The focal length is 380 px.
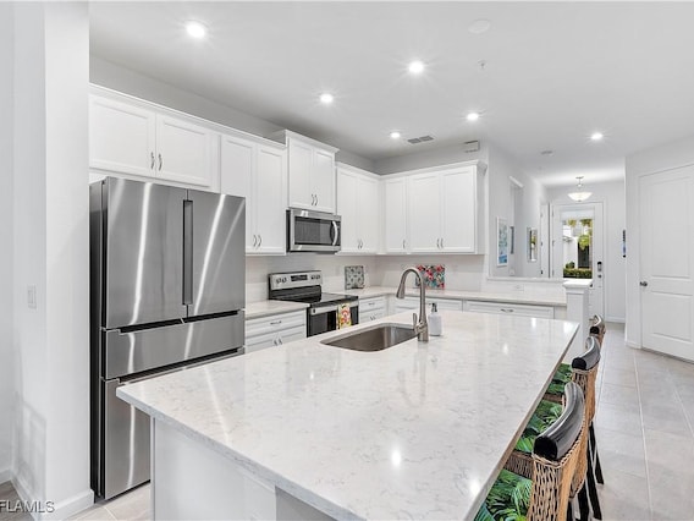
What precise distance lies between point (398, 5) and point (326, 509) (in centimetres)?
244

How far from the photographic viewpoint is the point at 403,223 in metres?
5.00

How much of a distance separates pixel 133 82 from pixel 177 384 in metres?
2.69

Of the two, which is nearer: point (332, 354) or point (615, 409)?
point (332, 354)

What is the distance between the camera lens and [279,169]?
3.73 metres

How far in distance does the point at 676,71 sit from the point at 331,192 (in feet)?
10.5

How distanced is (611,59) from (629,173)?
3424 millimetres

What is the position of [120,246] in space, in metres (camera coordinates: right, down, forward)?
(-1.25, -0.08, 2.15)

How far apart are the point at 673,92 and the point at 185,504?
458 cm

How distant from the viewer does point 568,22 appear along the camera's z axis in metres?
2.28

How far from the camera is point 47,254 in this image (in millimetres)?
1990

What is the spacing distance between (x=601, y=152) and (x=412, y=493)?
238 inches

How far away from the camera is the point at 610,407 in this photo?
10.7ft

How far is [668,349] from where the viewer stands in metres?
4.83

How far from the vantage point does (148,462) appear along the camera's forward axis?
90.1 inches

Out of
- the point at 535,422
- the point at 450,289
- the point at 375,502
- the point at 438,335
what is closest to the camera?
the point at 375,502

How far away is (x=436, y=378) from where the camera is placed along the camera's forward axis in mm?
1338

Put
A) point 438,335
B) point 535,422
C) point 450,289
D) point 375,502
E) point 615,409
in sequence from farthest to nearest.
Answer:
point 450,289 > point 615,409 > point 438,335 > point 535,422 > point 375,502

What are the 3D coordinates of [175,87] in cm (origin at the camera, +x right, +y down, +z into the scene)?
(-144, -146, 326)

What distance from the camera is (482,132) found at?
437 cm

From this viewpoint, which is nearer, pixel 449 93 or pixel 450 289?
pixel 449 93

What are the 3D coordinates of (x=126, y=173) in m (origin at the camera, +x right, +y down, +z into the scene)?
(-1.49, -0.59, 2.63)
